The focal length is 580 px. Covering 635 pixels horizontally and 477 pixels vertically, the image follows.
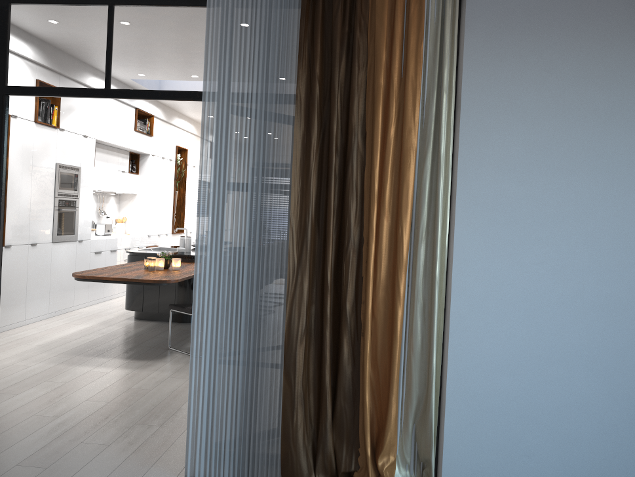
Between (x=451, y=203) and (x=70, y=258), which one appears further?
(x=70, y=258)

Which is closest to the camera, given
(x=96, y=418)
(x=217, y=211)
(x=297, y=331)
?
(x=297, y=331)

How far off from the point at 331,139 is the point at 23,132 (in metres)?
5.08

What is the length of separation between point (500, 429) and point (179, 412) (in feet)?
7.48

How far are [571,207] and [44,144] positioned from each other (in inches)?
245

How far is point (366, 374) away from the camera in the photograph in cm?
294

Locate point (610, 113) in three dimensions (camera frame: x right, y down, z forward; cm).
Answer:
(150, -64, 294)

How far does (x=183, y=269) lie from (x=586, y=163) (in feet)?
15.0

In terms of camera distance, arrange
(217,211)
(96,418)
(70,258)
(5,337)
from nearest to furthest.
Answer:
(217,211)
(96,418)
(5,337)
(70,258)

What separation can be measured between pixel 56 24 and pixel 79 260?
5.14 m

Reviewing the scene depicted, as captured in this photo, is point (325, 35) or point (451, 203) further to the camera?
point (451, 203)

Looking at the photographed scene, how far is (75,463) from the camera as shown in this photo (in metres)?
3.32

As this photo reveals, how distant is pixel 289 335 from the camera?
293 centimetres

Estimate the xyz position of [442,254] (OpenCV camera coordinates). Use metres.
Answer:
(0.65, 0.08, 3.00)

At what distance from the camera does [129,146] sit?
939cm

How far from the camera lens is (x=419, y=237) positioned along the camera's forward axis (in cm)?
298

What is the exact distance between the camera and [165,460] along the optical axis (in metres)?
3.42

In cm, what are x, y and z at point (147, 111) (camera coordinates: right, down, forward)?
(-290, -215, 986)

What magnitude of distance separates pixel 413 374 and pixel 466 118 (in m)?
1.36

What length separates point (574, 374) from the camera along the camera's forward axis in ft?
9.86

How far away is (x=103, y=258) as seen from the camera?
28.7ft

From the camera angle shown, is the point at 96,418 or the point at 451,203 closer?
the point at 451,203

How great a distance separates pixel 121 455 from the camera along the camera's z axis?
11.3ft
